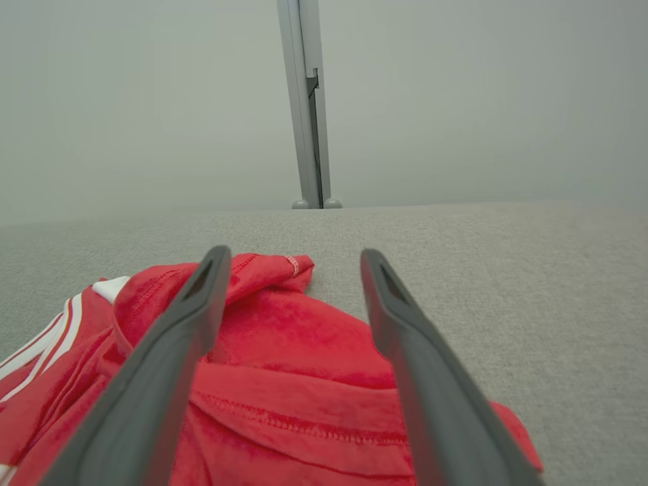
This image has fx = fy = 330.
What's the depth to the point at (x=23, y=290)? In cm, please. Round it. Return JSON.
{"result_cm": 30}
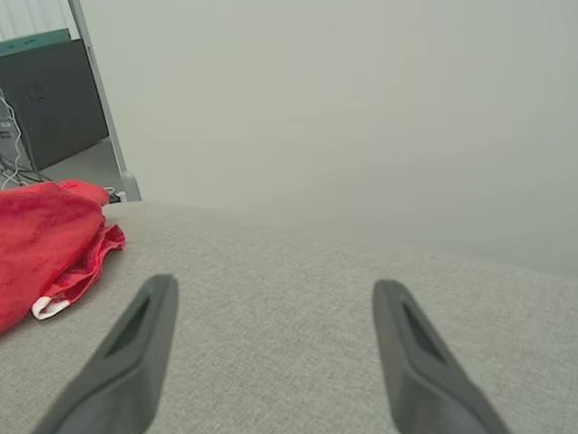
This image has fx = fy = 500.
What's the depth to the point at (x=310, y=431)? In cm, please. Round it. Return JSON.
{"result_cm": 23}
